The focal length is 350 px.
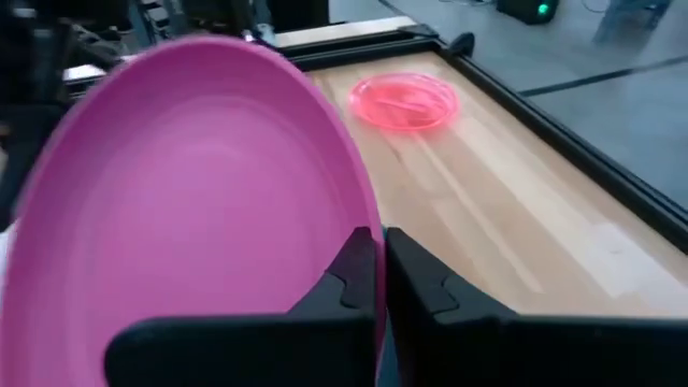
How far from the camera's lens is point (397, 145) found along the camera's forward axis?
451 mm

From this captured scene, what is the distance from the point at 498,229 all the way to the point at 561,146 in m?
0.170

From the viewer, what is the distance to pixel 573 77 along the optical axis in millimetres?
2329

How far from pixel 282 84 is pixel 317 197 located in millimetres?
44

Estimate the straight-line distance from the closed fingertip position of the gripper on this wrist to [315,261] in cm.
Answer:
2.7

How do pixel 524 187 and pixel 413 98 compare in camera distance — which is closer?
pixel 524 187

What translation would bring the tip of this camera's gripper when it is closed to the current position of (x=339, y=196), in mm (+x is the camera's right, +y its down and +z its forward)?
(-12, -18, 14)

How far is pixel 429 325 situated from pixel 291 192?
0.276ft

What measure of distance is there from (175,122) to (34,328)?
0.102 metres

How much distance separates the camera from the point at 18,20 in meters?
0.205

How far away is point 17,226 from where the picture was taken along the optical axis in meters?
0.143

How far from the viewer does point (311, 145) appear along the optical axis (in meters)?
0.130

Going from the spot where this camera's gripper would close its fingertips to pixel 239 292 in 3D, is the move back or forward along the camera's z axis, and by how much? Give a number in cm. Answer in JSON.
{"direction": "forward", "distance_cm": 2.4}

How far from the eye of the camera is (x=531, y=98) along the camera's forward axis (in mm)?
2158

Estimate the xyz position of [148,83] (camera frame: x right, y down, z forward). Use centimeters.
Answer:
(-8.2, -4.7, 14.7)

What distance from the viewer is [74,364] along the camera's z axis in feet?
0.465

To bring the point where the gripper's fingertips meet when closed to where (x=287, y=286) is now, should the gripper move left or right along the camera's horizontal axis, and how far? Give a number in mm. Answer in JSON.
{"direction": "left", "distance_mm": 31}

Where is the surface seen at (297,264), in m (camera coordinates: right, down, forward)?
(-0.017, 0.026, 0.129)

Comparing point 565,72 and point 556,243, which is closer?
point 556,243

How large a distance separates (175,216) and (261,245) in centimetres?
4.3

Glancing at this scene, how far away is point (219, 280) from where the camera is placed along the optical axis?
5.38 inches

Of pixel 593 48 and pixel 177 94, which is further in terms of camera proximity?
pixel 593 48

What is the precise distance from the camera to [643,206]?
13.97 inches

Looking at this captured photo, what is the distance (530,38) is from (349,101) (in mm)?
2962

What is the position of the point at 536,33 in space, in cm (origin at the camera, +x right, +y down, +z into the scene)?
(161.0, -134.5, 288.3)

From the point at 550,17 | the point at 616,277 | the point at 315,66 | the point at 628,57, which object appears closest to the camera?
the point at 616,277

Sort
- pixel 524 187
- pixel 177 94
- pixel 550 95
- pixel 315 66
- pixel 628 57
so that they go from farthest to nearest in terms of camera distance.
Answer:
1. pixel 628 57
2. pixel 550 95
3. pixel 315 66
4. pixel 524 187
5. pixel 177 94
